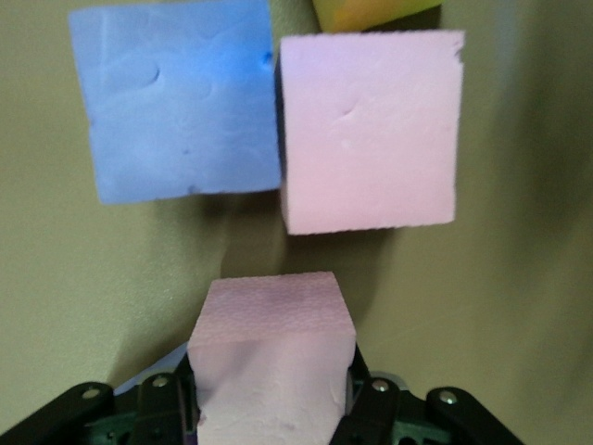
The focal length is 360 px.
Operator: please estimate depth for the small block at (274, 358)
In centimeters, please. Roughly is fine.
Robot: 12
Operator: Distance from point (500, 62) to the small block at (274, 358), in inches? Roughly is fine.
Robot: 7
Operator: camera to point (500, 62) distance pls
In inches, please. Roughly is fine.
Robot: 7
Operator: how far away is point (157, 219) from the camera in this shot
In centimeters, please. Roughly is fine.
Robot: 18
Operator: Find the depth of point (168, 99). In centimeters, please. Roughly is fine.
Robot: 11
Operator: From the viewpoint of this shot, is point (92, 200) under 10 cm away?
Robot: no
